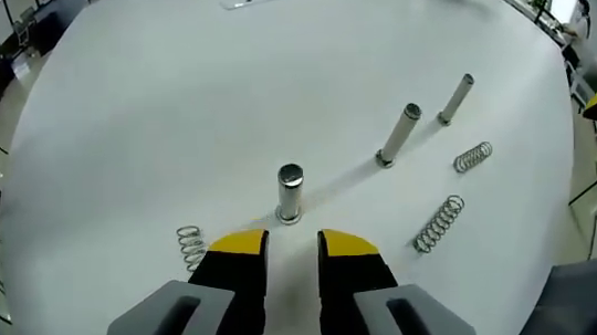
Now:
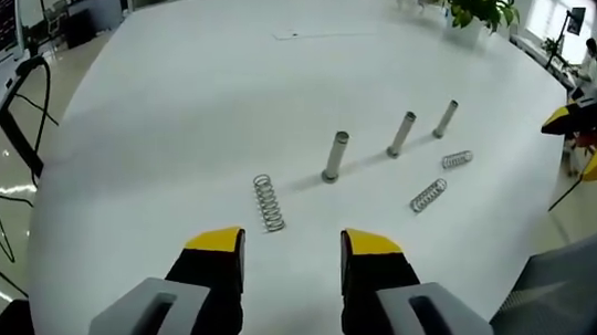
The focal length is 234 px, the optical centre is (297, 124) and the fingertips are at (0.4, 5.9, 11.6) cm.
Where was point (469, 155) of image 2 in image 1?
[487, 148]
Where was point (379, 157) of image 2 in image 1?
[369, 167]
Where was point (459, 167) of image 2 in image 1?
[476, 167]
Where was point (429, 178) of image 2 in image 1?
[439, 193]
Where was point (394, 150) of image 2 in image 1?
[387, 157]
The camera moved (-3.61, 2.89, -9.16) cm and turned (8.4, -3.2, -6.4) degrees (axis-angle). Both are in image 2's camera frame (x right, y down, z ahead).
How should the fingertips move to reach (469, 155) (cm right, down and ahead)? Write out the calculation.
Match in image 1: (487, 148)
Lens distortion: too large to triangulate
Estimated depth ~ 24.9 cm
Right of the camera ~ 23.0 cm
Down from the camera ~ 4.1 cm
From the fingertips = (right, down, depth) - fingertips = (23.0, 4.1, 24.9) - (0.4, 5.9, 11.6) = (22.6, -1.8, 13.3) cm
Would closing now pinch that exact spot? no
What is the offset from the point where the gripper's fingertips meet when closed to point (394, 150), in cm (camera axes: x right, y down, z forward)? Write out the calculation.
Match in image 1: (387, 157)
Lens distortion: small
With the camera's turn undone = (387, 157) rotated by (-8.4, 3.2, 6.4) degrees = (399, 206)
Parallax in y = 206 - 150 = 56 px
Pixels from centre = 206 - 124 = 82 px
Depth = (focal length * move down - pixels from centre * move ahead) / parallax = (234 * 2.89 - 82 * (-9.16)) / 56 = (676.26 - (-751.12)) / 56 = 1427.38 / 56 = 25.5 cm
Right of the camera ~ 11.3 cm
Down from the camera ~ 3.0 cm
From the fingertips = (right, down, depth) - fingertips = (11.3, 3.0, 25.5) - (0.4, 5.9, 11.6) = (10.9, -2.9, 13.9) cm
Would closing now pinch that exact spot? no
